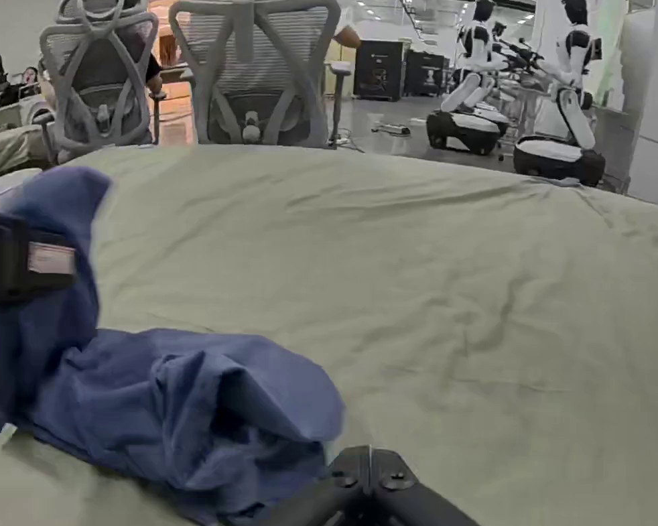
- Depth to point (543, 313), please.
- 378 mm
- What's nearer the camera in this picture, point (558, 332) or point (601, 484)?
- Point (601, 484)
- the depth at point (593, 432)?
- 234 mm
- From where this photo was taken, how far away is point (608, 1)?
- 2348 mm
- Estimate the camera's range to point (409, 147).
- 3497 mm
